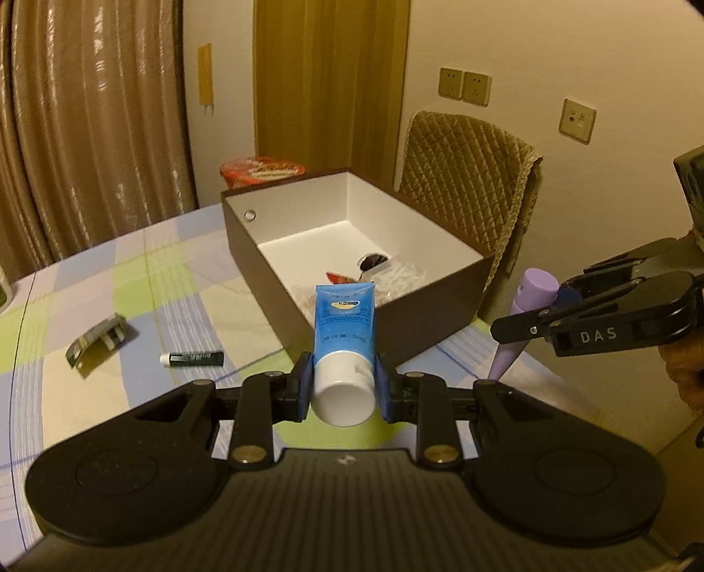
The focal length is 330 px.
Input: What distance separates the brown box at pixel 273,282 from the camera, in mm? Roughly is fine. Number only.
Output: 334
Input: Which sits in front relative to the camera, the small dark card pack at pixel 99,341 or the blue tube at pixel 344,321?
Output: blue tube
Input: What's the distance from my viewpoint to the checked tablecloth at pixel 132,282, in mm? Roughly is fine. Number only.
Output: 478
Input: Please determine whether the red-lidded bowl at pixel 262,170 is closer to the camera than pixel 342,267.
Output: no
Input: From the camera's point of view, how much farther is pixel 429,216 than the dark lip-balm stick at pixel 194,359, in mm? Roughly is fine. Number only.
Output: 95
